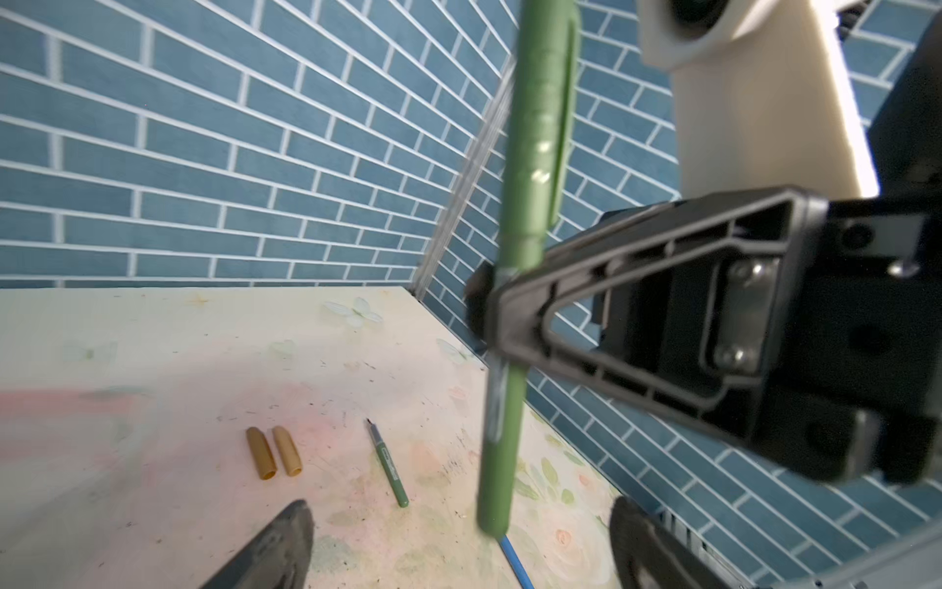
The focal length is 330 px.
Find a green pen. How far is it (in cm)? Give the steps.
Position in the image: (374, 432)
Edge pixels: (369, 419), (405, 506)
Apparent size = sqrt((405 - 369)^2 + (506 - 419)^2) = 94 px
Physical size: about 11.7 cm
Distance = focal length * physical size / apparent size = 330 * 11.7 / 94 = 41.1 cm
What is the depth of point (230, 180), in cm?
46.3
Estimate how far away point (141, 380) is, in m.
0.35
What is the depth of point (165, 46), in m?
0.35
